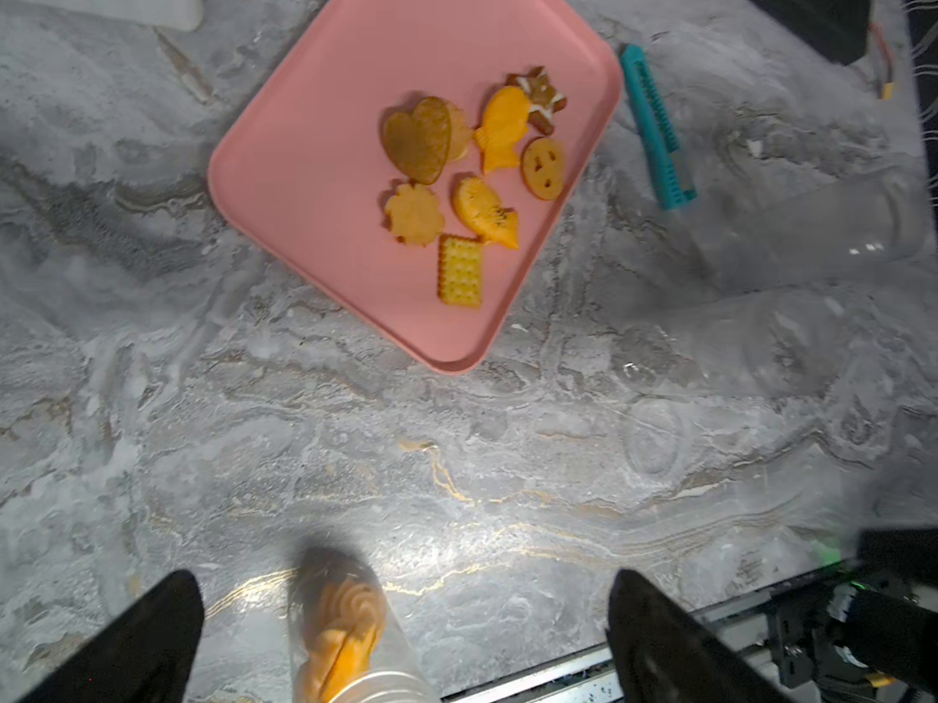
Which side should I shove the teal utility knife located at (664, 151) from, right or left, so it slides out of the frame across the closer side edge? left
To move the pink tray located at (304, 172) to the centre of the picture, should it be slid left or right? right
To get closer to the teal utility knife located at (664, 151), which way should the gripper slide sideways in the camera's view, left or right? right
